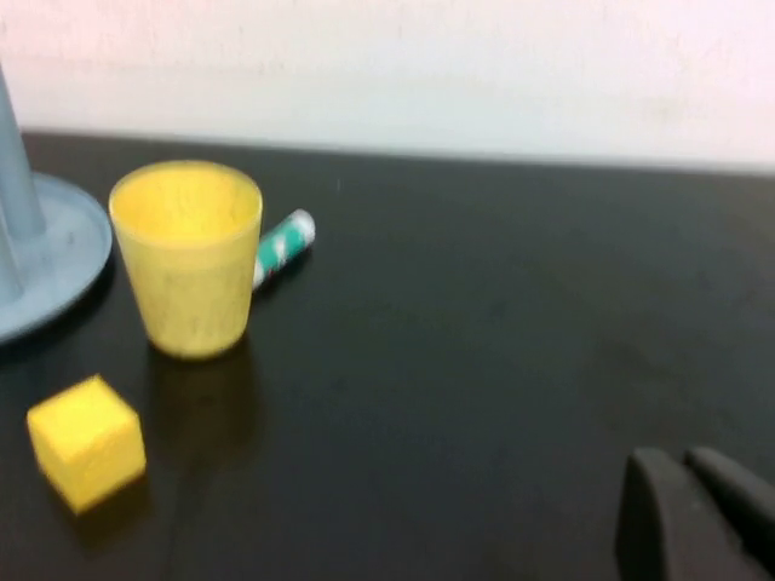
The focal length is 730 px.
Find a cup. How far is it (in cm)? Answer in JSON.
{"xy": [188, 257], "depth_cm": 35.8}
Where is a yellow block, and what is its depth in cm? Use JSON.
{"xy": [86, 441], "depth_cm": 31.5}
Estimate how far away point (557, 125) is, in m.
0.64
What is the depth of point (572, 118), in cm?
63.6
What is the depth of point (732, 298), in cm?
50.5
